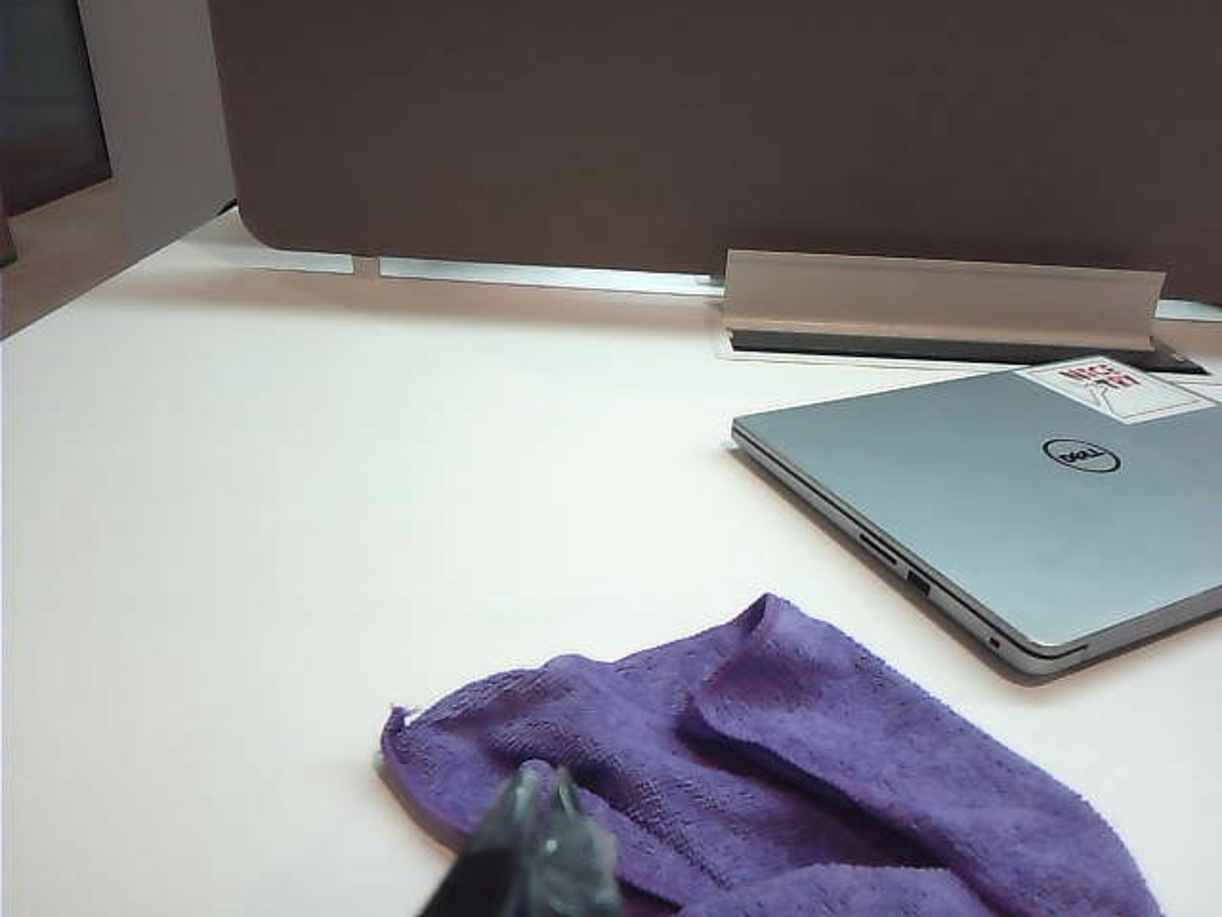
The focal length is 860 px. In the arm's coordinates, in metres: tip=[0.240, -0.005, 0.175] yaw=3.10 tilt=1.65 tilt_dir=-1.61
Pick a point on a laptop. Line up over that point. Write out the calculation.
Laptop: pixel (1041, 497)
Spot straight below the gripper: below the image
Gap right in the image ~ 0.223 m
Gap up in the image ~ 0.331 m
Image right, in the arm's axes = (cos(yaw), sin(yaw)) = (cos(3.10), sin(3.10)) = (-0.999, 0.042)
Image up, in the arm's axes = (-sin(yaw), cos(yaw)) = (-0.042, -0.999)
Move = gap right * image right + gap up * image up = 0.223 * (-0.999, 0.042) + 0.331 * (-0.042, -0.999) = (-0.237, -0.321) m
Target = tip + move = (0.240, -0.005) + (-0.237, -0.321) = (0.003, -0.326) m
Length of the move = sqrt((-0.237)**2 + (-0.321)**2) = 0.399 m
Lined up to begin with (within 0.02 m)? 0.399 >= 0.02, so no
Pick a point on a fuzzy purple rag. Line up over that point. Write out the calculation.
Fuzzy purple rag: pixel (770, 772)
Spot straight below the gripper: below the image
Gap right in the image ~ 0.062 m
Gap up in the image ~ 0.154 m
Image right, in the arm's axes = (cos(yaw), sin(yaw)) = (cos(3.10), sin(3.10)) = (-0.999, 0.042)
Image up, in the arm's axes = (-sin(yaw), cos(yaw)) = (-0.042, -0.999)
Move = gap right * image right + gap up * image up = 0.062 * (-0.999, 0.042) + 0.154 * (-0.042, -0.999) = (-0.068, -0.151) m
Target = tip + move = (0.240, -0.005) + (-0.068, -0.151) = (0.172, -0.156) m
Length of the move = sqrt((-0.068)**2 + (-0.151)**2) = 0.166 m
Lined up to begin with (within 0.02 m)? 0.166 >= 0.02, so no
